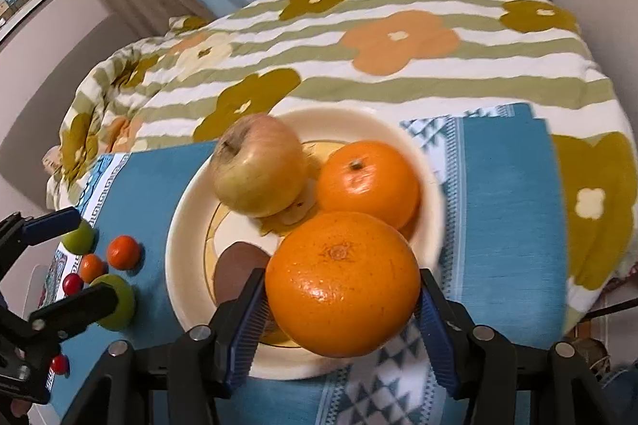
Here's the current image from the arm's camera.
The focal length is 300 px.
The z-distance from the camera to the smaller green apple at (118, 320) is 192 mm.
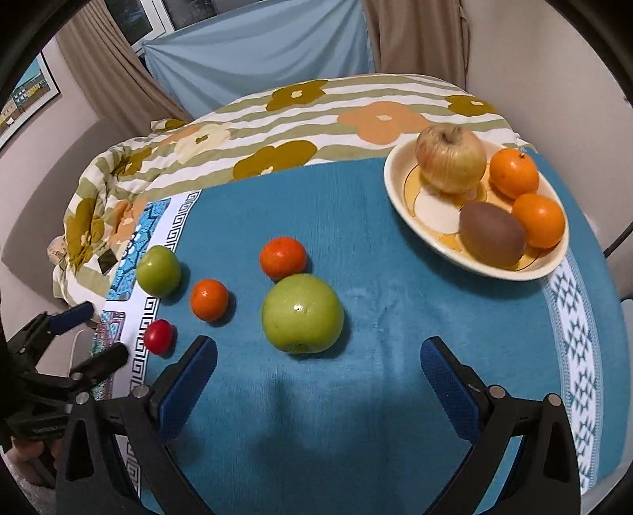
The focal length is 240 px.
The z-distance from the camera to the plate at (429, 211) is 206 mm.
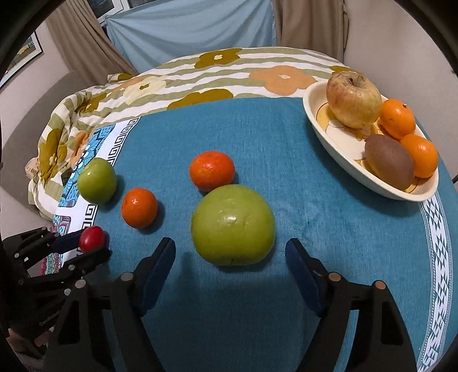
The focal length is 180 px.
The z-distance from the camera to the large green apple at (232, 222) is 93 mm.
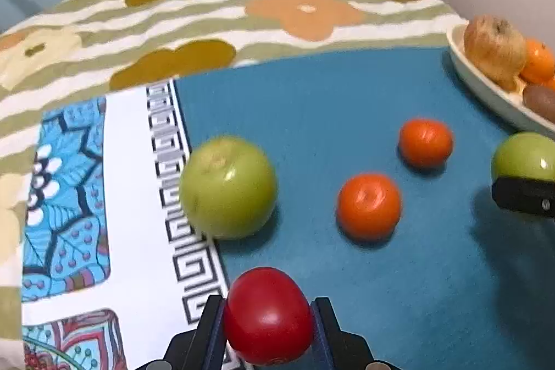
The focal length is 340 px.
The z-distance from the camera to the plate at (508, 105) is 224 mm.
